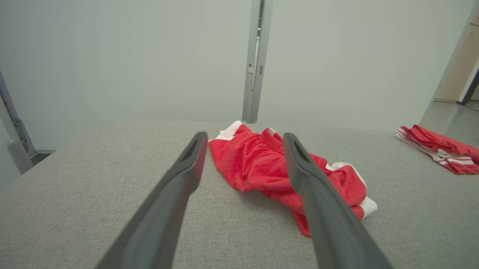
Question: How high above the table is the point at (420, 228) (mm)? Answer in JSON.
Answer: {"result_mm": 0}

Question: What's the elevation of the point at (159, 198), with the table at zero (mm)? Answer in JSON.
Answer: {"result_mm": 169}

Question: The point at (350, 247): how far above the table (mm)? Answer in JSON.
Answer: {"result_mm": 171}

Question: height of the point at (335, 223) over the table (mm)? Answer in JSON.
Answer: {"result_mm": 171}

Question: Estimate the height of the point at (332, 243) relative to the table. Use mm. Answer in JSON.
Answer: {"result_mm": 168}

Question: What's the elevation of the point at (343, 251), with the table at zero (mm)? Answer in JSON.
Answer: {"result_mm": 170}

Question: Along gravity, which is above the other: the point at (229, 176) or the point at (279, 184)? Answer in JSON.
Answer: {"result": "point at (279, 184)"}

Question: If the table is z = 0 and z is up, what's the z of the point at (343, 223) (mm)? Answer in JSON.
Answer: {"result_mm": 172}

